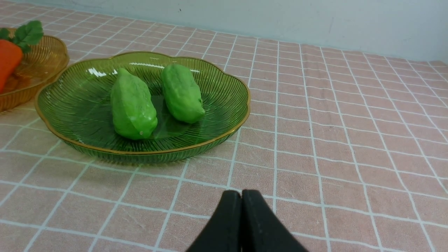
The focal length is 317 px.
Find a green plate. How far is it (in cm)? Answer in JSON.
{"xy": [70, 105], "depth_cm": 39.7}
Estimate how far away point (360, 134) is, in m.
0.441
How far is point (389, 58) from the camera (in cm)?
70.6
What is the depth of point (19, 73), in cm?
46.9
